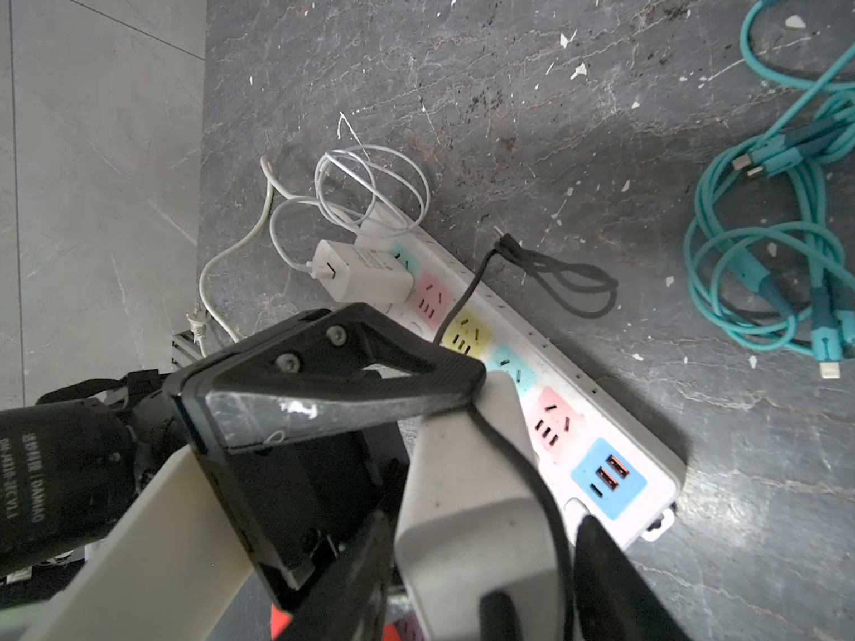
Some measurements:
<question>With the white charger seen at <364, 272> as reference, pick right or left: where is the white power strip seen at <607, 475> in the image?
A) left
B) right</question>
<answer>B</answer>
<question>which way does the white power strip seen at <607, 475> move in the image to get to the white charger seen at <364, 272>, up or down?
A) down
B) up</question>
<answer>B</answer>
